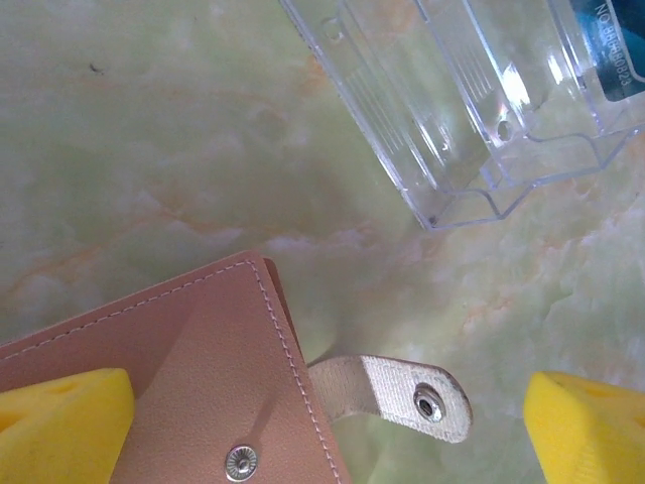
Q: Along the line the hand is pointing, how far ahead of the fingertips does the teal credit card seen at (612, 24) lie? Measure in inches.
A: 2.8
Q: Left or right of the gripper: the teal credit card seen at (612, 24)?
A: right
